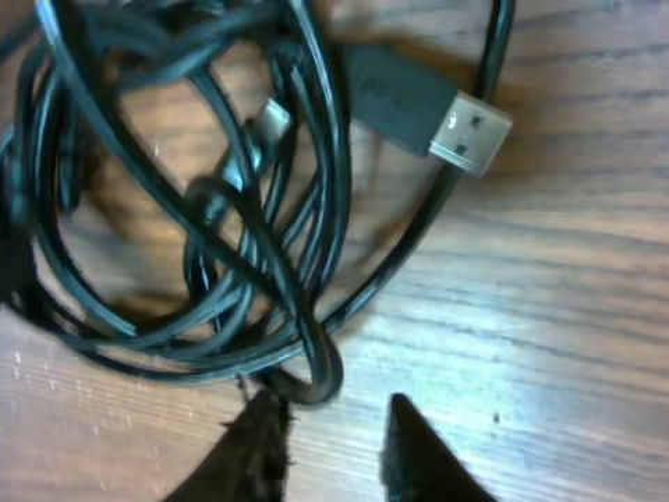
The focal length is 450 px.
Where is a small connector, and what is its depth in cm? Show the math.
Pixel: (409, 103)
Edge pixels: (344, 66), (495, 153)
Apparent span = sqrt((495 - 344)^2 + (153 - 66)^2) = 174 px
Real span ≈ 3.7 cm
Depth = focal length * real span / apparent span = 450 * 3.7 / 174 = 9.6 cm
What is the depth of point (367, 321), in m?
0.142
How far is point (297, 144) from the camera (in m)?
0.122
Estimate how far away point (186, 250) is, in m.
0.137
